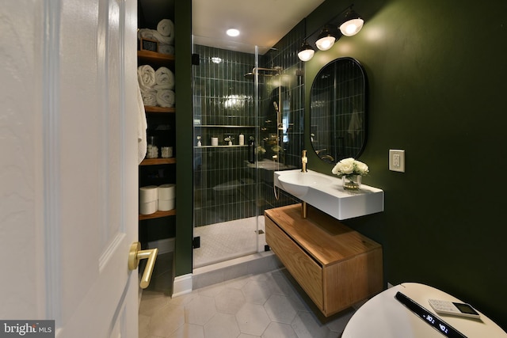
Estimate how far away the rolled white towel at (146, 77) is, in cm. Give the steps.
Opposite edges: (146, 64), (146, 89)
Real size: about 21.4 cm
Size in the image = 89 - 64 = 25 px
Focal length: about 190 px
Depth = focal length * real size / size in the image = 190 * 21.4 / 25 = 162.6 cm
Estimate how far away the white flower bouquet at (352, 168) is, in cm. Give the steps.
Opposite edges: (331, 170), (368, 168)
Real size: about 26.5 cm
Size in the image = sqrt((368 - 331)^2 + (170 - 168)^2) = 37 px
Depth = focal length * real size / size in the image = 190 * 26.5 / 37 = 136.1 cm
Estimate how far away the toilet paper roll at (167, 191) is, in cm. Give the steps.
Opposite edges: (157, 191), (175, 191)
Real size: about 16.5 cm
Size in the image = 175 - 157 = 18 px
Depth = focal length * real size / size in the image = 190 * 16.5 / 18 = 174.2 cm
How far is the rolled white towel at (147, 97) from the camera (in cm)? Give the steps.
Opposite edges: (149, 90), (149, 106)
Real size: about 14.3 cm
Size in the image = 106 - 90 = 16 px
Depth = focal length * real size / size in the image = 190 * 14.3 / 16 = 169.8 cm
